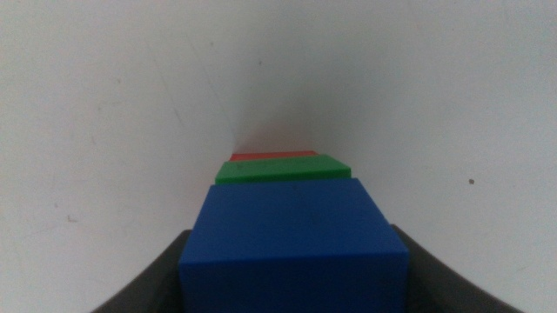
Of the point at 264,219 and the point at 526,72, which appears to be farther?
the point at 526,72

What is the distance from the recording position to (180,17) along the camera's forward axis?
8.85 inches

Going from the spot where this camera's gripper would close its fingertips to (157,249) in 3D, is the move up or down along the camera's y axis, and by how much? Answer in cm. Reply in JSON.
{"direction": "down", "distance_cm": 2.5}

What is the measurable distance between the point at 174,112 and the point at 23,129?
0.282ft

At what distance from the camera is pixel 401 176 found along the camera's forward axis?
0.24 metres

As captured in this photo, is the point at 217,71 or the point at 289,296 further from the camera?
the point at 217,71

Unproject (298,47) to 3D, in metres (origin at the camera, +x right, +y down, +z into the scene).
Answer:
(0.012, -0.064, 0.232)

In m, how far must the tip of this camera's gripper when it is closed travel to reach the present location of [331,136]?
0.13

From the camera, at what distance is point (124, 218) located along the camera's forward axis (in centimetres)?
23.7

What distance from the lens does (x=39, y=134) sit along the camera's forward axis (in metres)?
0.23

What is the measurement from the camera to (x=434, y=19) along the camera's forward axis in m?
0.24

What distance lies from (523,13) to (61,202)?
0.984 ft

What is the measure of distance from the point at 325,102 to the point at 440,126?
2.90 inches

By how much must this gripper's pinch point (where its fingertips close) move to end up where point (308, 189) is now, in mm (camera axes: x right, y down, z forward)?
(7, -19, 22)

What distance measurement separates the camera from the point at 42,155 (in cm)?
22.9

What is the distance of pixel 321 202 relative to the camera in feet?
0.42

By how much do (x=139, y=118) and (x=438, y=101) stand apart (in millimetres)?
179

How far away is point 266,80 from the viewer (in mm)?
233

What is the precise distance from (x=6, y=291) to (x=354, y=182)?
227 millimetres

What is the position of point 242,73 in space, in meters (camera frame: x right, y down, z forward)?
(-0.021, -0.049, 0.231)

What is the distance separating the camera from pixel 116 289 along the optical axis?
24.2 cm

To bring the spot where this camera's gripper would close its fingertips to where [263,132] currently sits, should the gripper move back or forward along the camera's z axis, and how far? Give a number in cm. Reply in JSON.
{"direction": "forward", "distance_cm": 11.6}

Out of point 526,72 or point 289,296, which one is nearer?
point 289,296

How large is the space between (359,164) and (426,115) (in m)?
0.05

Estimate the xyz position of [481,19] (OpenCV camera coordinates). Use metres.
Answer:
(0.123, -0.083, 0.239)
